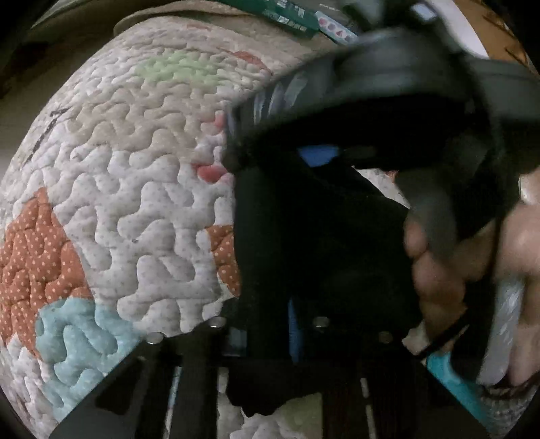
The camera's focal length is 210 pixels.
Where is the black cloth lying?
The black cloth is lying on the patterned quilt.
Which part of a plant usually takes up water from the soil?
The roots
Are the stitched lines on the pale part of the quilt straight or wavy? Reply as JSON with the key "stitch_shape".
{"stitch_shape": "wavy"}
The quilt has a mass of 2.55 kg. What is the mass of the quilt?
2.55 kg
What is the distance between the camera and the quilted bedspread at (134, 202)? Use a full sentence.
The camera's distance to the quilted bedspread at (134, 202) comes out to 10 centimetres.
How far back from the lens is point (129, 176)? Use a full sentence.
In this image, the depth of point (129, 176) is roughly 10 centimetres.
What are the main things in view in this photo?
A patterned quilt, a piece of black cloth, a dark gripper and part of a person's hand are in view.
